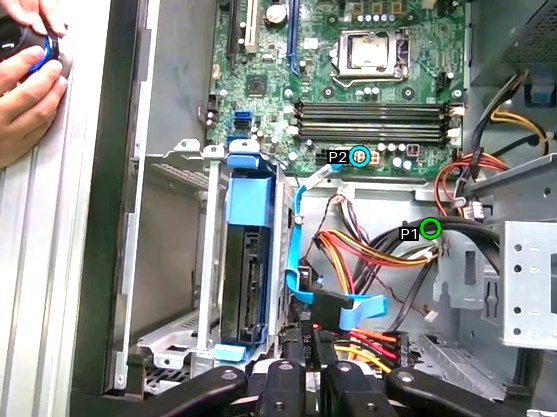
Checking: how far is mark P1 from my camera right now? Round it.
26 cm
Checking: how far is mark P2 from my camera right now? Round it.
32 cm
